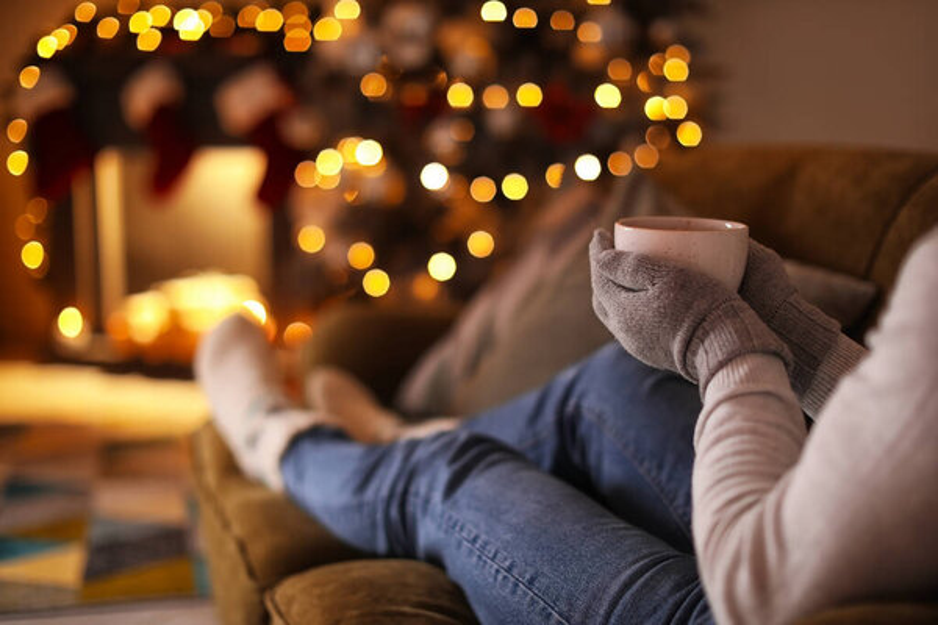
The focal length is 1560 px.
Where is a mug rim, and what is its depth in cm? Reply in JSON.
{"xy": [674, 219], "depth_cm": 121.8}
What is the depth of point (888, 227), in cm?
157.4
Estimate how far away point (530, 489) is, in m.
1.350
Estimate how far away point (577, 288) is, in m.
1.794
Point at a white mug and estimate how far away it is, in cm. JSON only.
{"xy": [690, 244], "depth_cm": 115.5}
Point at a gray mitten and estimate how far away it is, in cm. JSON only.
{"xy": [674, 314], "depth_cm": 112.8}
